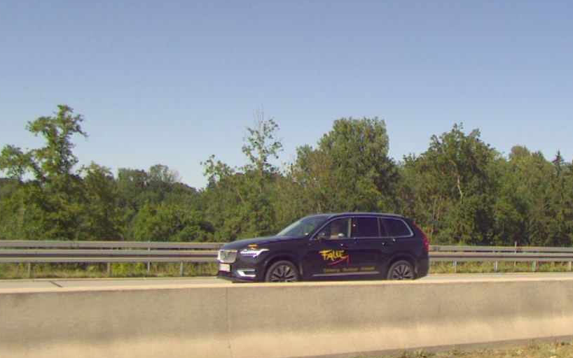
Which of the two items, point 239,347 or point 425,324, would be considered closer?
point 239,347

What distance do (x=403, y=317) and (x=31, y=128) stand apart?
205 feet

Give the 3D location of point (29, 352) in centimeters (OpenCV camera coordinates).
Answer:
(-225, 147, 613)

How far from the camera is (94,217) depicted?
226ft

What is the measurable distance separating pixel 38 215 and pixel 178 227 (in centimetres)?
1746

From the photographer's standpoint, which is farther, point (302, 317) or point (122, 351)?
point (302, 317)

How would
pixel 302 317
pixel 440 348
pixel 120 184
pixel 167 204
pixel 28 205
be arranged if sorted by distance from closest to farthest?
1. pixel 302 317
2. pixel 440 348
3. pixel 28 205
4. pixel 120 184
5. pixel 167 204

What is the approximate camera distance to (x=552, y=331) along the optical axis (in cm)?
901

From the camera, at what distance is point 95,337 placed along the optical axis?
6454 millimetres

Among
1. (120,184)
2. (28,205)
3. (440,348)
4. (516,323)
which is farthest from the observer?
(120,184)

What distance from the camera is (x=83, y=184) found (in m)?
65.4

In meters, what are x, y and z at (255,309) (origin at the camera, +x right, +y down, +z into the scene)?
(-0.32, 1.32, 7.19)

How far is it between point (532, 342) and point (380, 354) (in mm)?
2340

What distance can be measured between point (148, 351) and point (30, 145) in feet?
208

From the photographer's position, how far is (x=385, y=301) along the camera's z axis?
26.1ft

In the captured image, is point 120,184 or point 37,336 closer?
point 37,336

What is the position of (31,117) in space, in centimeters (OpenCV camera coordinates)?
(-2368, -546, 6673)

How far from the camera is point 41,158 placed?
67.7 metres

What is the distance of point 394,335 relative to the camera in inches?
308

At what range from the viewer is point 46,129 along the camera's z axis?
6657 centimetres

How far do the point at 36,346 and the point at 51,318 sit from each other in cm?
27

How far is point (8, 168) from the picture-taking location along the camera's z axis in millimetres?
62167

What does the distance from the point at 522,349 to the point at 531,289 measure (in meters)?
1.07
